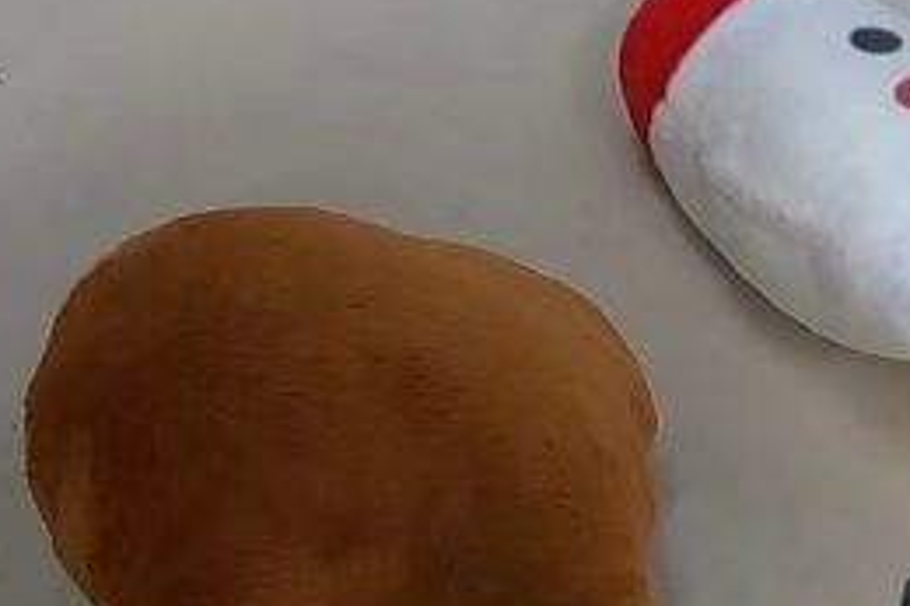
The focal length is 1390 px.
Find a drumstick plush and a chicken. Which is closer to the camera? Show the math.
Drumstick plush: at (344, 485), depth ~ 18.0 cm
Chicken: at (883, 166), depth ~ 22.6 cm
Depths: 18.0 < 22.6
Answer: drumstick plush
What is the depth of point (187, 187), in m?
0.263
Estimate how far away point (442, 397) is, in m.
0.185
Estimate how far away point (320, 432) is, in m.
0.180
